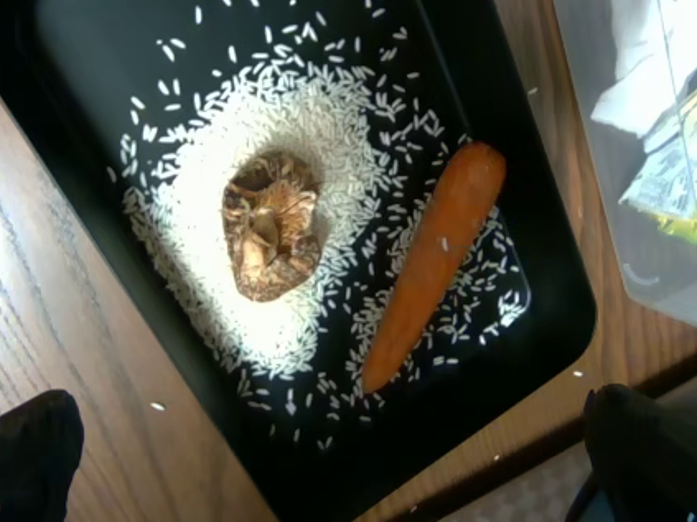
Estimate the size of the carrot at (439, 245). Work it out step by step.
Physical size ≈ 13.5 cm
Edge pixels: (367, 392), (489, 147)
Size in pixels = √((489 - 367)² + (392 - 147)²) = 274 px
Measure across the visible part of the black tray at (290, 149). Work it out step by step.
Physical size ≈ 19.6 cm
Edge pixels: (111, 266), (495, 17)
Size in pixels = √((495 - 111)² + (266 - 17)²) = 458 px
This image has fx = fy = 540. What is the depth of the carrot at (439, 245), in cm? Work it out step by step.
Distance = focal length · physical size / size in pixels = 540 · 13.5 / 274 = 26.6 cm
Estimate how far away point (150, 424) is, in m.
0.253
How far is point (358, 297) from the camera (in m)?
0.271
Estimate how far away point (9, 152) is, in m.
0.213
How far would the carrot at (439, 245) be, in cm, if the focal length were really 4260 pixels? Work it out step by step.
Distance = focal length · physical size / size in pixels = 4260 · 13.5 / 274 = 209.9 cm
